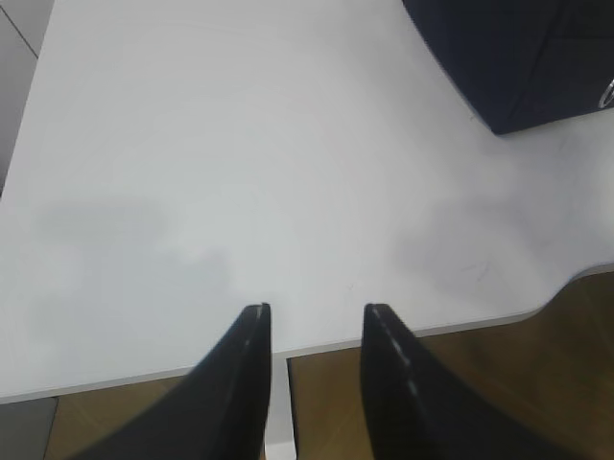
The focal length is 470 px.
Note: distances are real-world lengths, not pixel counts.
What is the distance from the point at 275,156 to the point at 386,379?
26.7cm

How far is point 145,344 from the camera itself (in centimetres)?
28.2

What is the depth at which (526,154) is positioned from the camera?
0.33m

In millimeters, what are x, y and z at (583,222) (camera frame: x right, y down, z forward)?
(174, 5, 299)

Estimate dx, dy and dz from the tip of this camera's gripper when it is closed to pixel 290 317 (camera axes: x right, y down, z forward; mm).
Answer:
(-13, 26, 162)

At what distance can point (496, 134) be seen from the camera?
33.9 centimetres

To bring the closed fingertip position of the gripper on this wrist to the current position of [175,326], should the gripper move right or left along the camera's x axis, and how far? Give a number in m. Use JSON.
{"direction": "left", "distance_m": 0.082}

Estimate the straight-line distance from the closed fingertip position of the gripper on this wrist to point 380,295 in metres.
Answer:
0.17

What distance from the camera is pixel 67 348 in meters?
0.28

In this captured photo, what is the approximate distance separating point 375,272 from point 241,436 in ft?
0.73

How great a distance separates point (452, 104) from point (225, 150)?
17.4cm

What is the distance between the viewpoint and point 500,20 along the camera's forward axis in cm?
29.9

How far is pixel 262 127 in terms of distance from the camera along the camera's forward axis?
1.183 feet

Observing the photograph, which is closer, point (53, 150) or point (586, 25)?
point (586, 25)

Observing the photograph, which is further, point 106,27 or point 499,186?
point 106,27

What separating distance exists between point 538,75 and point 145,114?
0.28 m

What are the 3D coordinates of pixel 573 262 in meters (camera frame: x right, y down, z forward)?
(0.160, 0.029, 0.286)

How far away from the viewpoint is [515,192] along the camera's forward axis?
1.034ft

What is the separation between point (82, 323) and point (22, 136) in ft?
0.58

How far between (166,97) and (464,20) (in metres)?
0.23

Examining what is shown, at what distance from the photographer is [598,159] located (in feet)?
1.06

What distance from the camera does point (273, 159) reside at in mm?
344

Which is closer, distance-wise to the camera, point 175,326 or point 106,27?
point 175,326

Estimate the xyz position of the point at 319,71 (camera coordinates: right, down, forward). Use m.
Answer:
(0.011, -0.117, 0.386)

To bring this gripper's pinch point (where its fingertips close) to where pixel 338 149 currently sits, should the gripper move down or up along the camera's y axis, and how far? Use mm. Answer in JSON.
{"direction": "up", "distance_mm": 83}
